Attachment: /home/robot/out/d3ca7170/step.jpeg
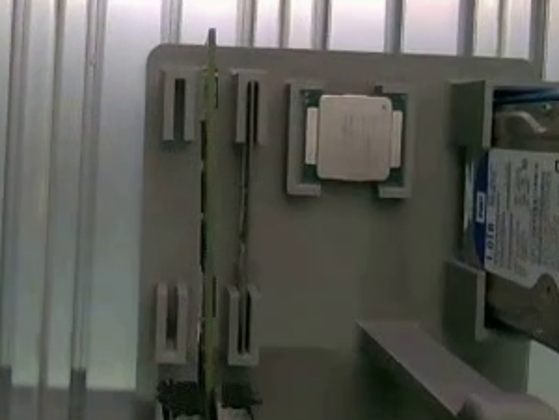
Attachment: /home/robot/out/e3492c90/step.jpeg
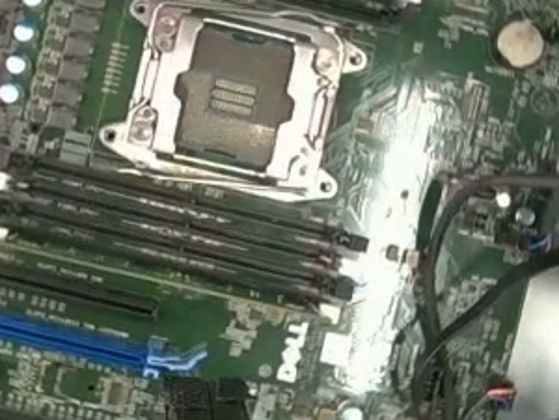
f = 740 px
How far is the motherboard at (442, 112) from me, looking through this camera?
33.2 cm
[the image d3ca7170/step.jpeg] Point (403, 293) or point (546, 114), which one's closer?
point (546, 114)
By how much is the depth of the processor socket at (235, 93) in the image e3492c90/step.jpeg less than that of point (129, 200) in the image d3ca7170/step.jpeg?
6.6 cm
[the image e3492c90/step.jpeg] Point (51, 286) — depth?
30.7 cm
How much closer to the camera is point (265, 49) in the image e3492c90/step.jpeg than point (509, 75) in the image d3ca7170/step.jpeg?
9.1 cm
